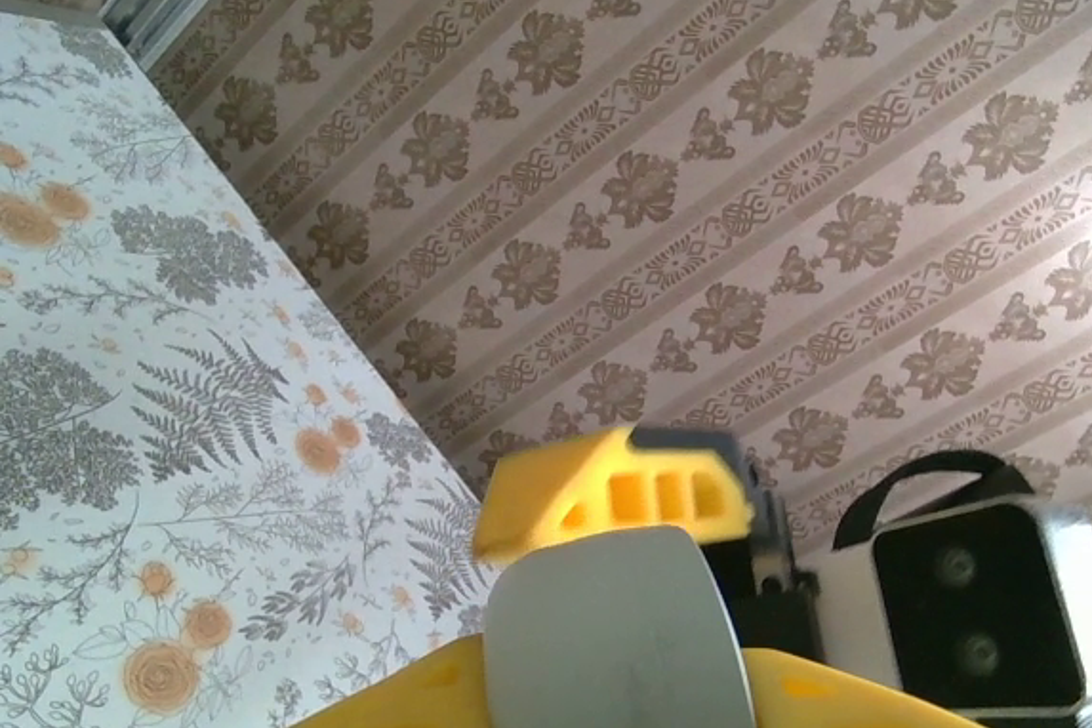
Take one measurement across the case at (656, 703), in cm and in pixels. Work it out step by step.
Real size ~ 2.4 cm
Edges: (492, 722), (751, 693)
Size in pixels = sqrt((751 - 492)**2 + (722 - 693)**2) = 261 px
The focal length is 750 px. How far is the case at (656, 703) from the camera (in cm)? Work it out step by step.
Distance = focal length * real size / size in pixels = 750 * 2.4 / 261 = 6.9 cm
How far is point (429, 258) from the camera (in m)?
0.720
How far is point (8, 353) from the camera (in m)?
0.418
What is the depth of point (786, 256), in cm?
65.7
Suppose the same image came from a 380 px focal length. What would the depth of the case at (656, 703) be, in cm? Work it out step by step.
Distance = focal length * real size / size in pixels = 380 * 2.4 / 261 = 3.5 cm
